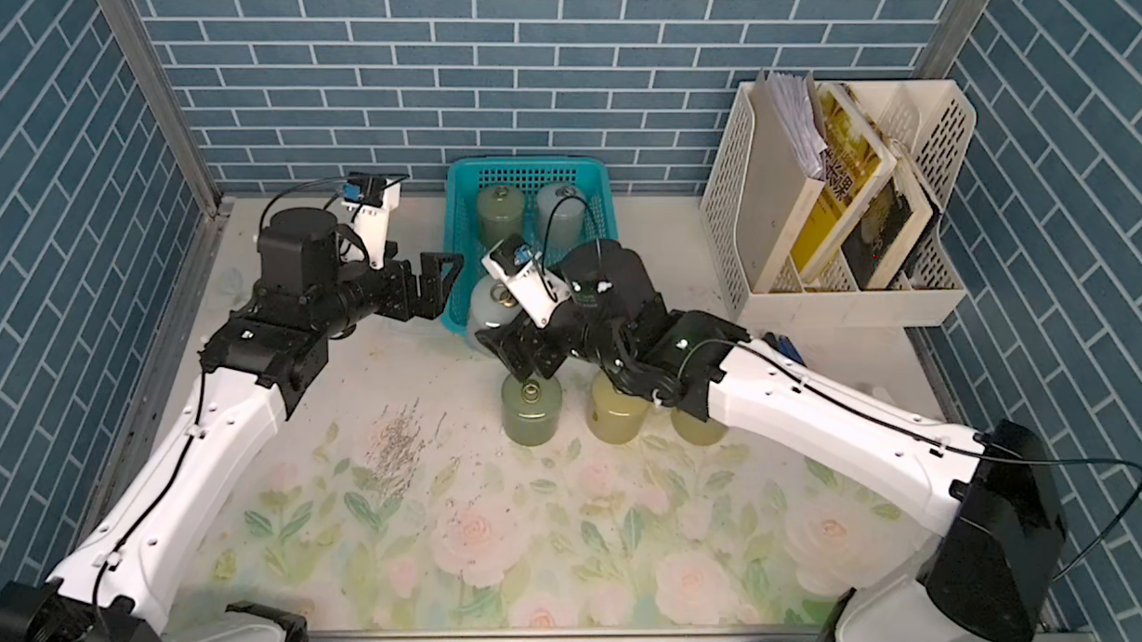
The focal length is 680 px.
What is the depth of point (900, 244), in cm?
98.0
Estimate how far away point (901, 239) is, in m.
0.971
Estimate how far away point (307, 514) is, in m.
0.876
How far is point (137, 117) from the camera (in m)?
1.053
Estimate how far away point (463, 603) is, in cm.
80.9
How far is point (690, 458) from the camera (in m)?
0.929
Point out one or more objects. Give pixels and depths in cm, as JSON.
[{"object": "white perforated file holder", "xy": [823, 201], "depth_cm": 101.6}, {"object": "yellow book", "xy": [858, 159], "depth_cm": 94.5}, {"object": "beige pressure file folder", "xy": [781, 190], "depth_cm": 84.4}, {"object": "black book", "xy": [883, 237], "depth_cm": 100.3}]
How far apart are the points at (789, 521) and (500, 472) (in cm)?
37.5
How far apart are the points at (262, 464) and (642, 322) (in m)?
0.597
